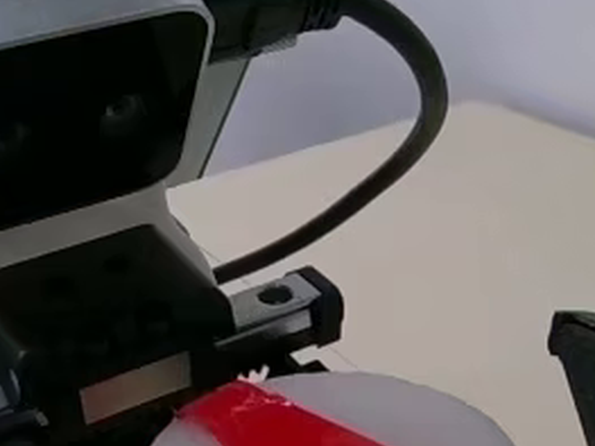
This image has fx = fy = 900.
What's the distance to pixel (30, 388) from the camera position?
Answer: 13.3 cm
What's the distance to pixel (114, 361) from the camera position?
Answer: 13.8 cm
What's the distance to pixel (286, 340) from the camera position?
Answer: 16.2 cm
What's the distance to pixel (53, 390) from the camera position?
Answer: 13.4 cm
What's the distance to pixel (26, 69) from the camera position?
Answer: 11.2 cm
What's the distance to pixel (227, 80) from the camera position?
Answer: 14.8 cm
